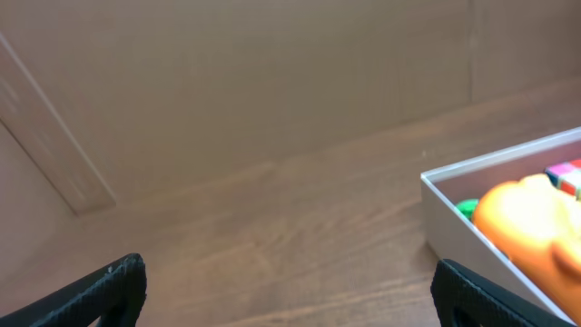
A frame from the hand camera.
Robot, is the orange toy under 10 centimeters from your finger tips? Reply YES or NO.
NO

